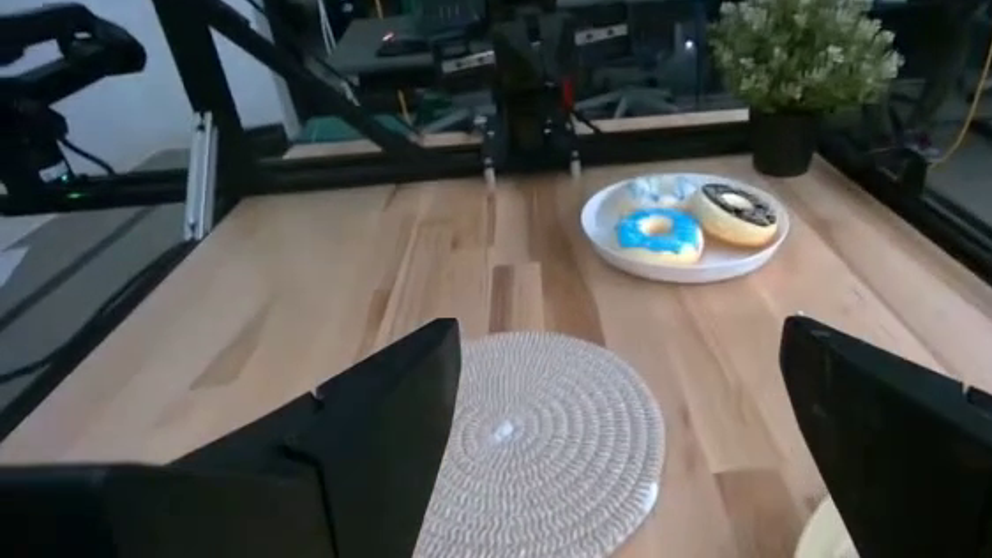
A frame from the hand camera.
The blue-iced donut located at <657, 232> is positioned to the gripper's right.
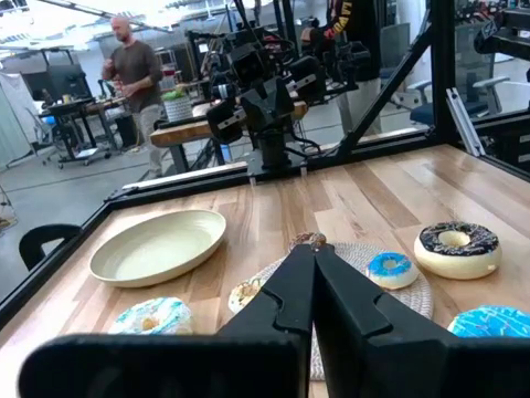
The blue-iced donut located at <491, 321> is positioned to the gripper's right.
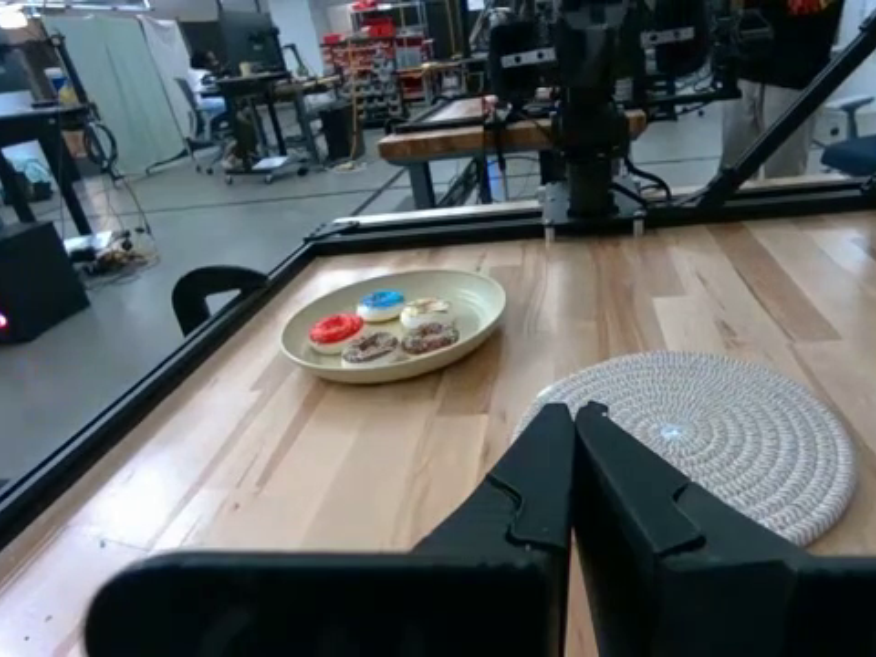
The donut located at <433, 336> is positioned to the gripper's left.
